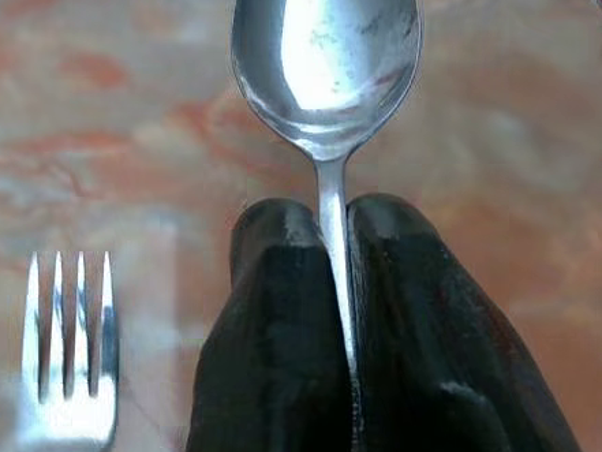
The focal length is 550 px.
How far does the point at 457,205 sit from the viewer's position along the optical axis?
0.659 feet

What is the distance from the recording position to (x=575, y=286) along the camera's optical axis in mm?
188

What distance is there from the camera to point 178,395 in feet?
0.450

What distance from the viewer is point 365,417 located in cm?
7.6

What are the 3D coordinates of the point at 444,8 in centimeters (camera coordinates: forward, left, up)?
(28.7, -7.3, 11.2)

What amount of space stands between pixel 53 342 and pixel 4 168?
7.0cm

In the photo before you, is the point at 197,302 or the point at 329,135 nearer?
the point at 329,135

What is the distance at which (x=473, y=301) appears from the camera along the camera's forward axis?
7.0 cm

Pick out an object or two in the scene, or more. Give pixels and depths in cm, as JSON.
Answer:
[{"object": "fork", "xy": [67, 368], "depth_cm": 13.3}, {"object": "steel spoon", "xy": [328, 32], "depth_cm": 12.0}]

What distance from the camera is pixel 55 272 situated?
0.152 meters

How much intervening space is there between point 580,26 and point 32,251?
11.57 inches

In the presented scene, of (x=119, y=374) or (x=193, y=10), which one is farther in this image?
(x=193, y=10)

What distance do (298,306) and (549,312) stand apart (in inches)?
5.42

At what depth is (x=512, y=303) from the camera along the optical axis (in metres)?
0.178

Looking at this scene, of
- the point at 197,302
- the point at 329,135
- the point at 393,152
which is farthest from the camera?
the point at 393,152

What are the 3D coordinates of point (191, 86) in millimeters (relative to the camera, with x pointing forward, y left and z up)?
(214, 44, 56)

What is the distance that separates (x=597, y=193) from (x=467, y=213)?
5.9 cm

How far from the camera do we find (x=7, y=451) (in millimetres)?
121
